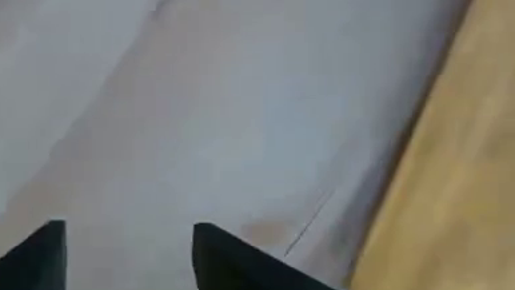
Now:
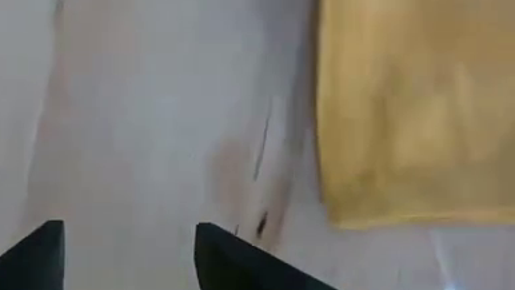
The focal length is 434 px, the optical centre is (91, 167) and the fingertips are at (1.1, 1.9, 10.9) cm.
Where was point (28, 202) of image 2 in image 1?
[29, 187]
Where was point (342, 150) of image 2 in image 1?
[380, 280]
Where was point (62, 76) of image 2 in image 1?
[126, 76]
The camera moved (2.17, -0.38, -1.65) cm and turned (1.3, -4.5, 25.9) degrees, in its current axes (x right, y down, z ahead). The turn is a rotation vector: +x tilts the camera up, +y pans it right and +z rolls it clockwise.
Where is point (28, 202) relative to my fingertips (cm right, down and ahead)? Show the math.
Match in image 1: (29, 187)
Lens distortion: small
Without the rotation = (29, 187) rotated by (-1.3, 4.5, -25.9) degrees = (79, 214)
Shift in x = 79 − 28 = 51 px
Pixels from centre = 79 − 91 = -12 px
Depth = (focal length × move right − pixels from centre × move ahead) / shift = (434 × 2.17 − (-12) × (-1.65)) / 51 = (941.78 − 19.8) / 51 = 921.98 / 51 = 18.1 cm
Right of the camera = (x − centre x) × depth / focal length = (28 − 91) × 18.1 / 434 = -2.6 cm
Down from the camera = (y − centre y) × depth / focal length = (202 − 167) × 18.1 / 434 = 1.5 cm
Offset = (right, down, depth) − fingertips = (-2.6, 1.5, 18.1) − (1.1, 1.9, 10.9) = (-3.7, -0.4, 7.2) cm
Between the fingers? no
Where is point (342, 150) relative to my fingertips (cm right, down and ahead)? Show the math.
Match in image 1: (380, 280)
Lens distortion: small
Without the rotation = (380, 280) rotated by (-1.3, 4.5, -25.9) degrees = (457, 143)
Shift in x = 457 − 342 = 115 px
Pixels from centre = 457 − 91 = 366 px
Depth = (focal length × move right − pixels from centre × move ahead) / shift = (434 × 2.17 − 366 × (-1.65)) / 115 = (941.78 − (-603.9)) / 115 = 1545.68 / 115 = 13.4 cm
Right of the camera = (x − centre x) × depth / focal length = (342 − 91) × 13.4 / 434 = 7.7 cm
Down from the camera = (y − centre y) × depth / focal length = (150 − 167) × 13.4 / 434 = -0.5 cm
Offset = (right, down, depth) − fingertips = (7.7, -0.5, 13.4) − (1.1, 1.9, 10.9) = (6.6, -2.4, 2.5) cm
Between the fingers? no
